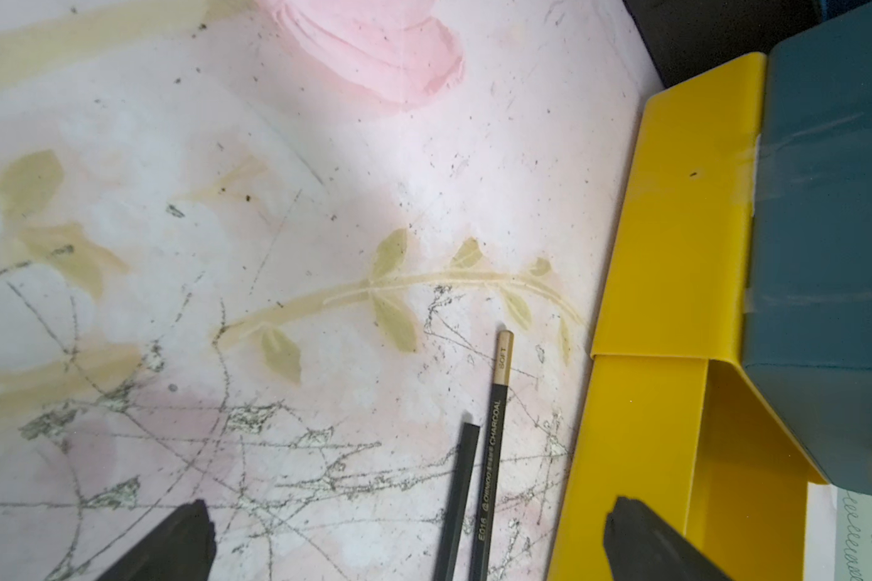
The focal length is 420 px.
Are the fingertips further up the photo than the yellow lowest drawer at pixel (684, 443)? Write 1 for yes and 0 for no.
0
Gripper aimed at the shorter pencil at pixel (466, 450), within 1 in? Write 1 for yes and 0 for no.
0
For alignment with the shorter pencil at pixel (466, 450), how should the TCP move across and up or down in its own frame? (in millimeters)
25 mm right / 58 mm down
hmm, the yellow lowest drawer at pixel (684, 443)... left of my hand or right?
right
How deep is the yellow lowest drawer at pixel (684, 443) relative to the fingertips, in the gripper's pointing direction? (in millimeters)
about 83 mm
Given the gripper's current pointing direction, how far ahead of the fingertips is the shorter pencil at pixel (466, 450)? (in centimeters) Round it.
about 8 cm
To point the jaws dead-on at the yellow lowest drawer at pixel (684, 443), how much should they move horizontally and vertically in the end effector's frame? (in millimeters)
128 mm right / 61 mm down
